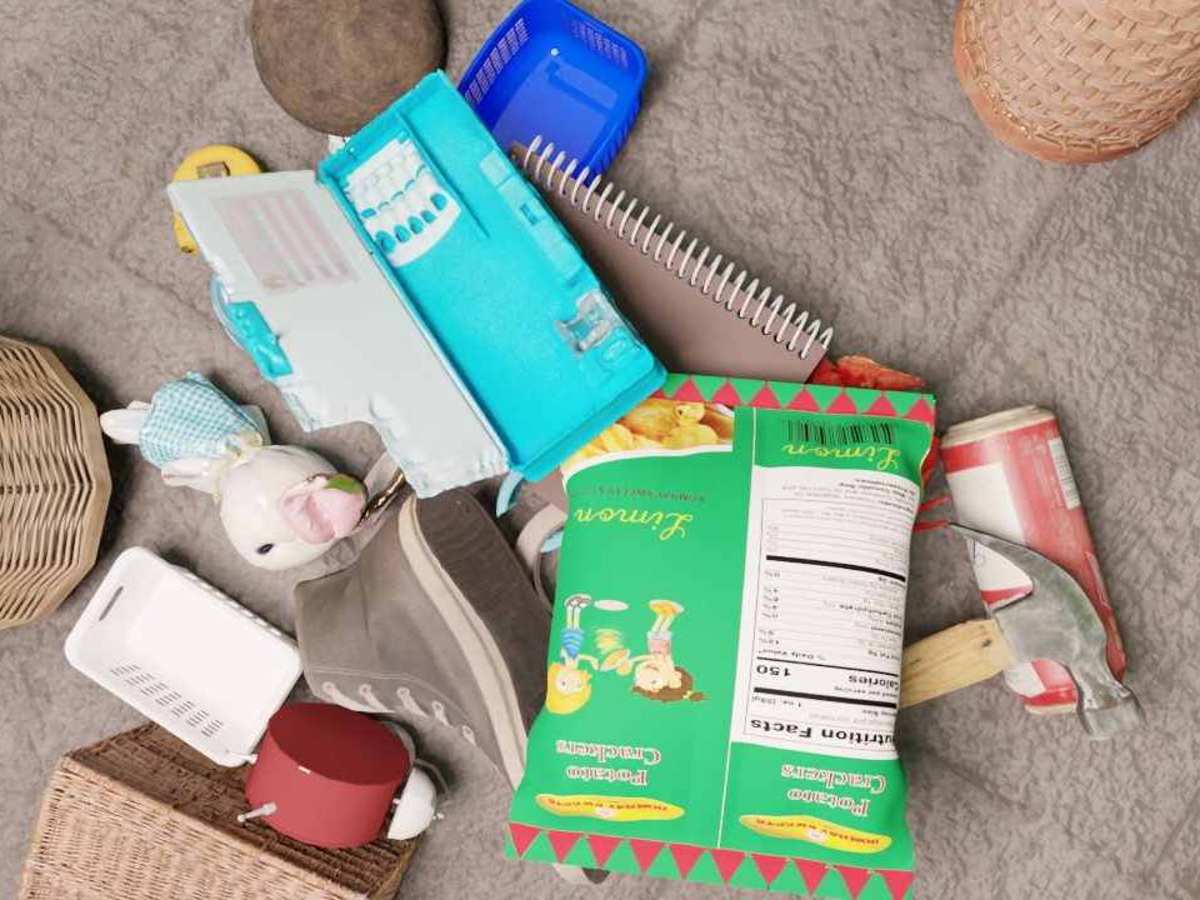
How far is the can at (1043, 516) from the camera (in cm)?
65.8
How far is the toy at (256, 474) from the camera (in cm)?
68.1
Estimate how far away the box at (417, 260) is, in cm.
59.8
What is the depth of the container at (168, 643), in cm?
69.5
